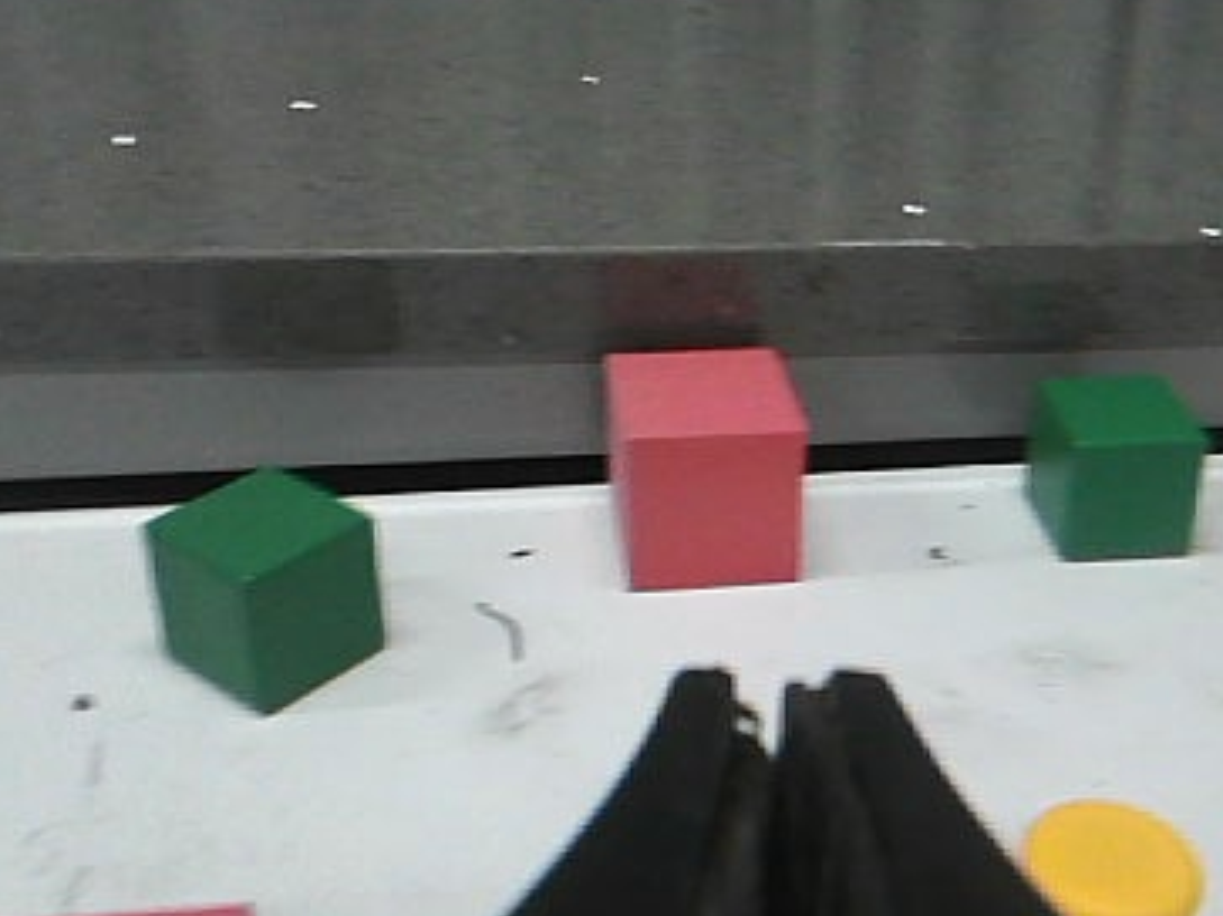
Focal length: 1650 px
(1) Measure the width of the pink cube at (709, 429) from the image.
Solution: I'd say 61 mm.
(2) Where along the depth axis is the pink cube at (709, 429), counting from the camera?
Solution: Depth: 531 mm.
